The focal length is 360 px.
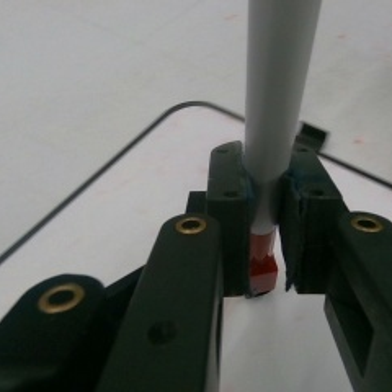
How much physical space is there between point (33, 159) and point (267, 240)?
13.6 cm

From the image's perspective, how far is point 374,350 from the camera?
0.058 m

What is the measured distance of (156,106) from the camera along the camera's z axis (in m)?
0.207

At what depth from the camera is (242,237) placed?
83 millimetres

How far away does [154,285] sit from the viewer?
0.062m

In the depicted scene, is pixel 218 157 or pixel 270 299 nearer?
pixel 218 157

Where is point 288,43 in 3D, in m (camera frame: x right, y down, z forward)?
(0.018, -0.029, 0.066)

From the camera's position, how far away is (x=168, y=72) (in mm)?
225

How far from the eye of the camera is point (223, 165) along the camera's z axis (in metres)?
0.099

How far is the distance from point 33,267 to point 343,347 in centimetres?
12.3

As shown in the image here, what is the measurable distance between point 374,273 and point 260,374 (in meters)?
0.075

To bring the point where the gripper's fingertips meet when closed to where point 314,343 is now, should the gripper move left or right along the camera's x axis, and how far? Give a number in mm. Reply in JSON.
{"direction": "right", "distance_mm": 23}

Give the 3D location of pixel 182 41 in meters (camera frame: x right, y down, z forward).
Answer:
(-0.009, -0.106, 0.245)

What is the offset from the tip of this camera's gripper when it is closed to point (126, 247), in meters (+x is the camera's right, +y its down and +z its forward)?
(-0.046, 0.026, 0.045)

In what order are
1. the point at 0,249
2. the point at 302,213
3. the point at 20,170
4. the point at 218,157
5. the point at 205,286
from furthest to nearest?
the point at 20,170 → the point at 0,249 → the point at 218,157 → the point at 302,213 → the point at 205,286

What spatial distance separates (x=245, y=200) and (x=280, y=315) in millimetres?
66

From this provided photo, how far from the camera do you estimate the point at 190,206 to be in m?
0.094

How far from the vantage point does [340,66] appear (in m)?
0.218

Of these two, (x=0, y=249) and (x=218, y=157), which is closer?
(x=218, y=157)

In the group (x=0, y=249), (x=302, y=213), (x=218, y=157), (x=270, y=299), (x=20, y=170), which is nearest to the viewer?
(x=302, y=213)

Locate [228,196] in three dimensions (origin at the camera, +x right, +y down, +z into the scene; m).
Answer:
(0.008, 0.000, 0.084)

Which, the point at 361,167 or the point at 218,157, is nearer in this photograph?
the point at 218,157

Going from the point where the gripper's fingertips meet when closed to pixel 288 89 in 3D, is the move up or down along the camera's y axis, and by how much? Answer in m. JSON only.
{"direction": "up", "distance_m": 0.018}

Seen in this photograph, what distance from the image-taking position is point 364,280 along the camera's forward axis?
0.198ft

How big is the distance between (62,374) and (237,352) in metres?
0.084

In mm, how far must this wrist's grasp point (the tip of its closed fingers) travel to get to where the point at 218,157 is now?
14

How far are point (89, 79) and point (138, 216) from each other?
112 millimetres
